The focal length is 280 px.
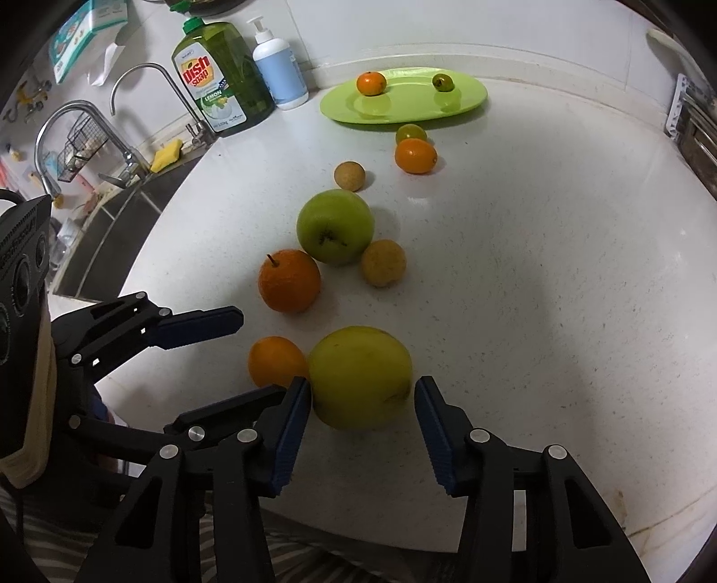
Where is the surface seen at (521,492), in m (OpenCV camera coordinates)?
(0.085, 0.097, 0.104)

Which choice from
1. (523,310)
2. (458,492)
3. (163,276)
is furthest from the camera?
(163,276)

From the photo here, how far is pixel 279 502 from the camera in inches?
5.08

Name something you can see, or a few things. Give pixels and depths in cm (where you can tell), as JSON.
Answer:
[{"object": "yellow-green apple", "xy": [359, 376], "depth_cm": 10.6}, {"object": "sink", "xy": [112, 224]}, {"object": "pump bottle", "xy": [280, 72]}, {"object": "green apple", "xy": [335, 225], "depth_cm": 15.5}, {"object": "green plate", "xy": [466, 96], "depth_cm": 25.3}, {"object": "small orange", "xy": [277, 361], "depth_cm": 13.9}]

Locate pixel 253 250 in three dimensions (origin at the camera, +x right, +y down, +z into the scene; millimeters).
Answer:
(-92, -49, 221)

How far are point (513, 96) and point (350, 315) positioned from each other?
394mm

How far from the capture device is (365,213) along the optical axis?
160 millimetres

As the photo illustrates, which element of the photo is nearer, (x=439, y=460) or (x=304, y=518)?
(x=439, y=460)

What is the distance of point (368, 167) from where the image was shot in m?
0.235

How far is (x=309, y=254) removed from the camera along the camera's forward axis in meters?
0.173

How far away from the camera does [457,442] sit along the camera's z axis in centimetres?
7.3

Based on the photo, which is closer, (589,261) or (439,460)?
(439,460)

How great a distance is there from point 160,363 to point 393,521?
0.725 ft

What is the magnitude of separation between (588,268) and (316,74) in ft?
1.652

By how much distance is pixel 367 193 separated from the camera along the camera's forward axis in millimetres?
218

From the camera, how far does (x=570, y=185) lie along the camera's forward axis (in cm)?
17.9

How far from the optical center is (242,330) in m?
0.187

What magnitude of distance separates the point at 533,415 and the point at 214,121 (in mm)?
562
